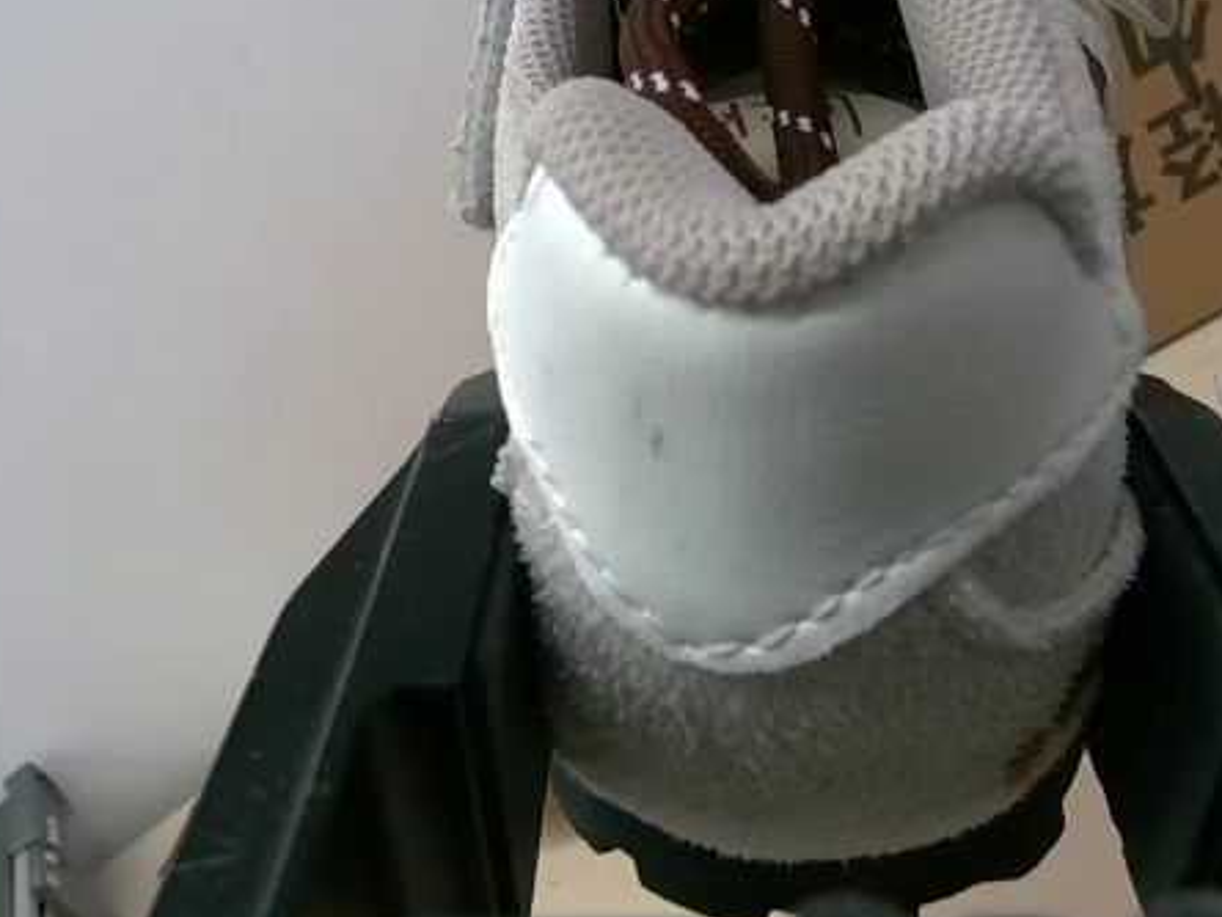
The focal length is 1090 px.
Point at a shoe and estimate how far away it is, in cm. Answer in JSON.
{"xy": [821, 337], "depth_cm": 5.5}
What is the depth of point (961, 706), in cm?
6.6
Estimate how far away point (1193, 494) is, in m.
0.070
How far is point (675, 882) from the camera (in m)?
0.075
